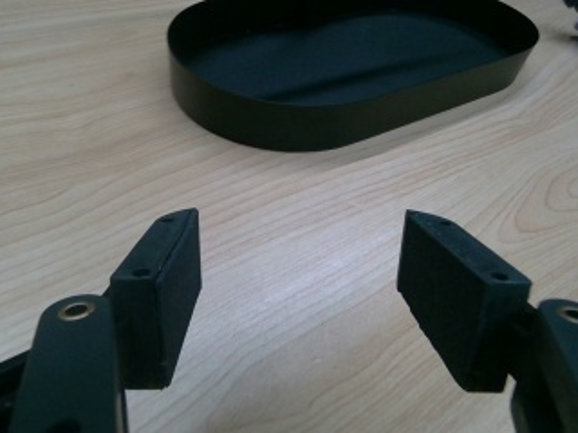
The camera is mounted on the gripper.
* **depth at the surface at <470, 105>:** 28 cm
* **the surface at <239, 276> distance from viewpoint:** 16 cm
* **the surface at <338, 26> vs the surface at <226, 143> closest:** the surface at <226, 143>
